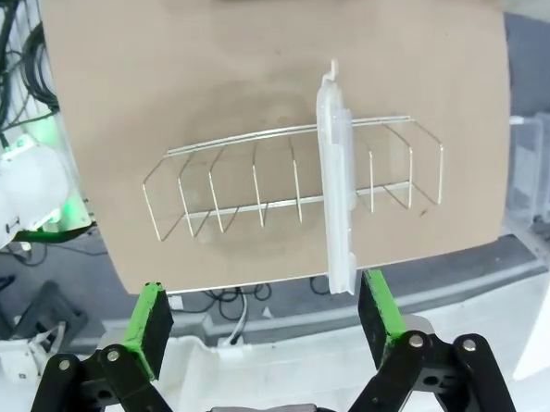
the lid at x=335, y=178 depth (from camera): 24 cm.
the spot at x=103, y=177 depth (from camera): 41 cm.
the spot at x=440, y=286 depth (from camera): 156 cm.
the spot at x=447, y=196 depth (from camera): 42 cm.
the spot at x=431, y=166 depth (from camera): 40 cm.
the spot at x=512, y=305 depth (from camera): 138 cm.
